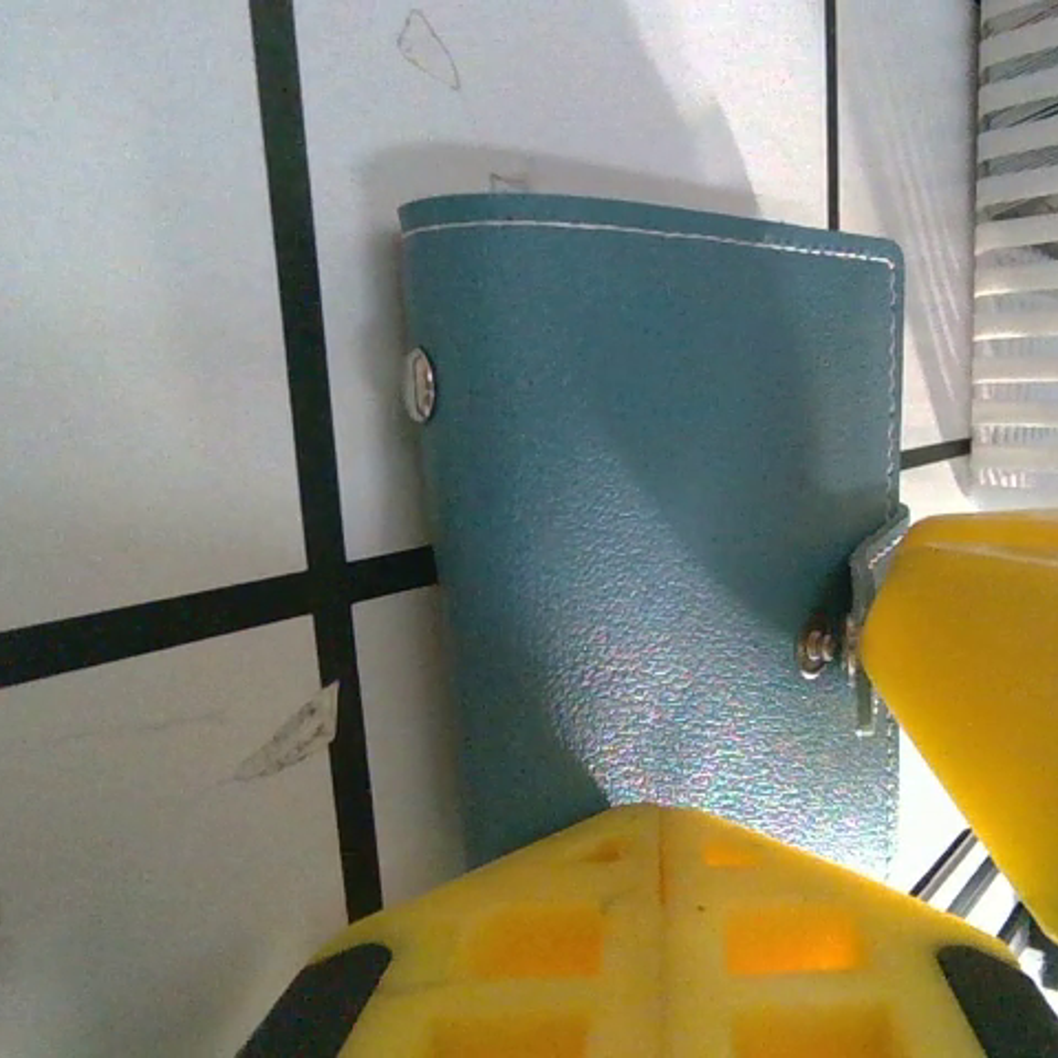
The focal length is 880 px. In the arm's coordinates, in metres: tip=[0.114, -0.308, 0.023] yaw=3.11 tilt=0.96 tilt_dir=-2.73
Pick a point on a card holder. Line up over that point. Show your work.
Card holder: at (662, 508)
Going straight down, the gripper lands at: (546, 815)
Gap right in the picture ~ -0.001 m
Gap up in the picture ~ 0.037 m
Picture right, in the arm's axes = (cos(yaw), sin(yaw)) = (cos(3.11), sin(3.11)) = (-1.000, 0.032)
Picture up, in the arm's axes = (-sin(yaw), cos(yaw)) = (-0.032, -1.000)
Move = gap right * picture right + gap up * picture up = -0.001 * (-1.000, 0.032) + 0.037 * (-0.032, -1.000) = (0.000, -0.037) m
Target = tip + move = (0.114, -0.308) + (0.000, -0.037) = (0.114, -0.345) m
Distance to move = sqrt(0.000**2 + (-0.037)**2) = 0.037 m
Lined up before moving (within 0.02 m)? 0.037 >= 0.02, so no
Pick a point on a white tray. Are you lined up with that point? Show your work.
White tray: at (1048, 243)
Going straight down, the gripper lands at: (546, 815)
Gap right in the picture ~ 0.127 m
Gap up in the picture ~ 0.085 m
Picture right, in the arm's axes = (cos(yaw), sin(yaw)) = (cos(3.11), sin(3.11)) = (-1.000, 0.032)
Picture up, in the arm's axes = (-sin(yaw), cos(yaw)) = (-0.032, -1.000)
Move = gap right * picture right + gap up * picture up = 0.127 * (-1.000, 0.032) + 0.085 * (-0.032, -1.000) = (-0.130, -0.081) m
Target = tip + move = (0.114, -0.308) + (-0.130, -0.081) = (-0.016, -0.389) m
Distance to move = sqrt((-0.130)**2 + (-0.081)**2) = 0.153 m
Lined up (within 0.02 m)? 0.153 >= 0.02, so no
